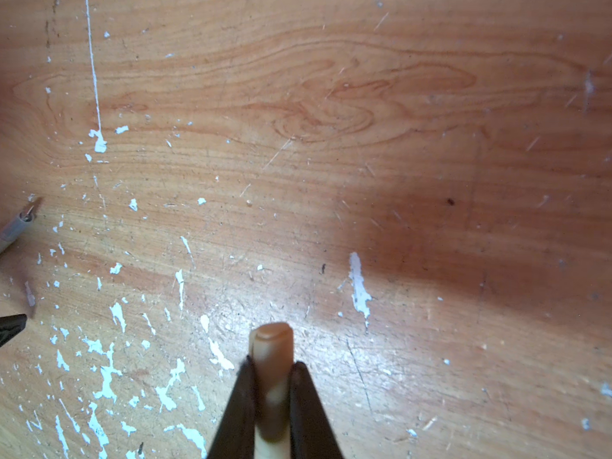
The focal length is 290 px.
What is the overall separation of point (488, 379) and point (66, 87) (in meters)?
0.275

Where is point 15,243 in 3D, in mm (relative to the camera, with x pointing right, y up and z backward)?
(-232, -11, -208)

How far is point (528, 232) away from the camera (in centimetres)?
11.9

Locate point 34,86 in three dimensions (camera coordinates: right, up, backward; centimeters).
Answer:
(-19.0, 9.3, -17.7)

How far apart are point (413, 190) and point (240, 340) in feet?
0.377

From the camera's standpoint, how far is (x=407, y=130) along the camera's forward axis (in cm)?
12.4

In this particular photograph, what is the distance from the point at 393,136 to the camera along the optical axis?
4.93 inches

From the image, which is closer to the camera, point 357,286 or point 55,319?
point 357,286

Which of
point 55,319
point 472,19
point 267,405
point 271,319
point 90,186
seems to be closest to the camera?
point 267,405

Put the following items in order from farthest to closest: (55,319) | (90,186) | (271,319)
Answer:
(55,319) → (90,186) → (271,319)

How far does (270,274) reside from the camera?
0.494 ft

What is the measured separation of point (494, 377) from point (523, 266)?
44 millimetres

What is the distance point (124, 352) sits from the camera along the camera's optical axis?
7.46 inches

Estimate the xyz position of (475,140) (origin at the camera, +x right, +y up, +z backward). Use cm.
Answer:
(6.4, 3.3, -11.8)

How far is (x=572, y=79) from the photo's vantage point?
0.355 feet

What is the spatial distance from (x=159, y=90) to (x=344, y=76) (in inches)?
4.05

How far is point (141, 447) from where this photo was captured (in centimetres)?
19.8

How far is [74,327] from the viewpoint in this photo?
201 millimetres

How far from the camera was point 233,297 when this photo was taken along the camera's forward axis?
159 millimetres

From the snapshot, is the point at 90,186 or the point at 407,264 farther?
the point at 90,186

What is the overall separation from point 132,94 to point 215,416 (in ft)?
0.610

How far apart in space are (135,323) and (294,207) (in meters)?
0.133
